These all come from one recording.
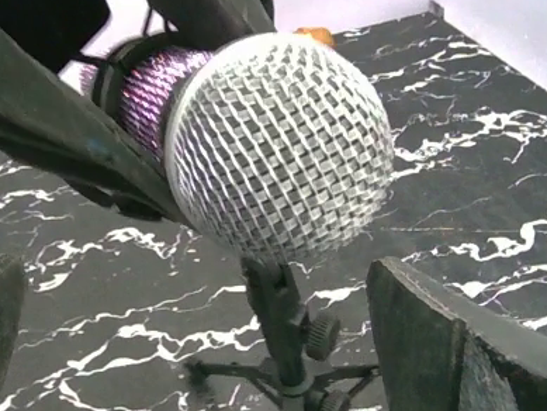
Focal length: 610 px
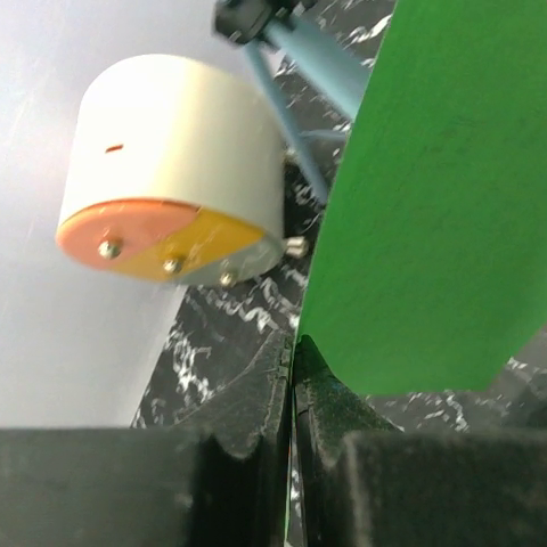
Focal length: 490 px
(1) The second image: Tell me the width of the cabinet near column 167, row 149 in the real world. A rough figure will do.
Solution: About 221 mm.
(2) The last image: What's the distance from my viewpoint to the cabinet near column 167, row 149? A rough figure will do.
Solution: That's 461 mm.
